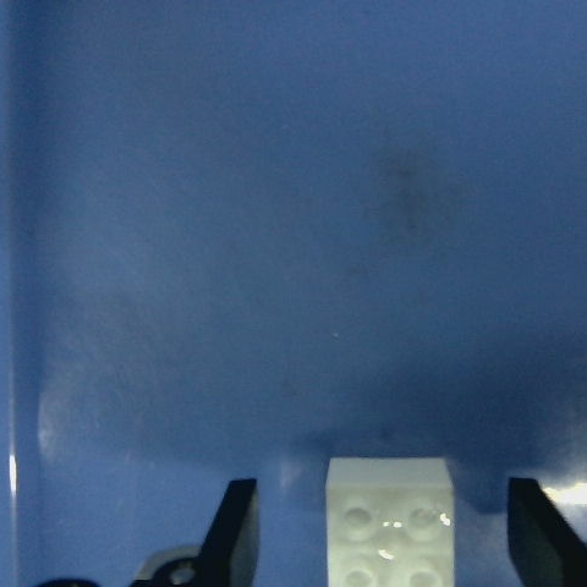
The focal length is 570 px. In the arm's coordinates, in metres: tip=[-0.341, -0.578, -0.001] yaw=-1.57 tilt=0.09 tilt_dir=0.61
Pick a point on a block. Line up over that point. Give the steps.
Block: pixel (390, 506)
Spot straight below the gripper: (387, 499)
Error right in the picture ≈ 0.000 m
Error up in the picture ≈ 0.004 m
Picture right, in the arm's axes = (cos(yaw), sin(yaw)) = (cos(-1.57), sin(-1.57)) = (0.001, -1.000)
Picture up, in the arm's axes = (-sin(yaw), cos(yaw)) = (1.000, 0.001)
Move = error right * picture right + error up * picture up = 0.000 * (0.001, -1.000) + 0.004 * (1.000, 0.001) = (0.004, 0.000) m
Target = tip + move = (-0.341, -0.578) + (0.004, 0.000) = (-0.337, -0.578) m
Distance to move = sqrt(0.004^2 + 0.000^2) = 0.004 m
Lined up before the move (within 0.02 m)? 0.004 < 0.02, so yes
